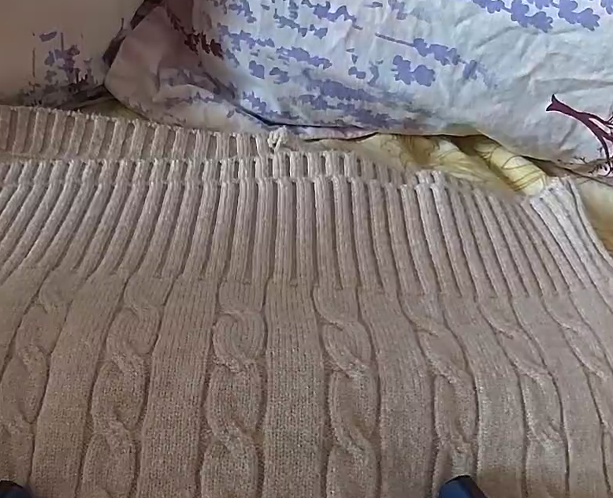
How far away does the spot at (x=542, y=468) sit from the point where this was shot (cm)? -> Roughly 10.5cm.
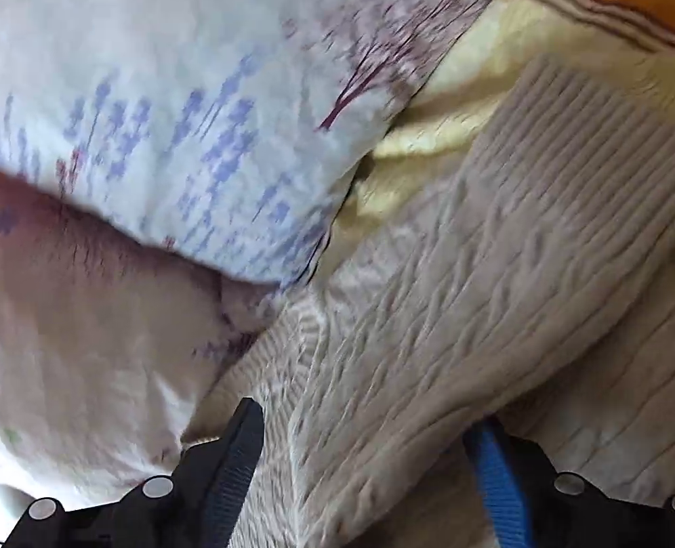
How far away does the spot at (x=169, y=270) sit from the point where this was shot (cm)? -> Roughly 33.4cm.
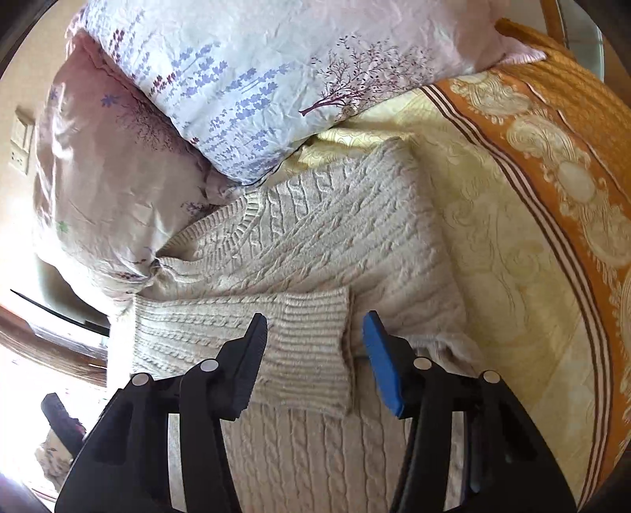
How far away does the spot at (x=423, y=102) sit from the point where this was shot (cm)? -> Roughly 18.4cm.
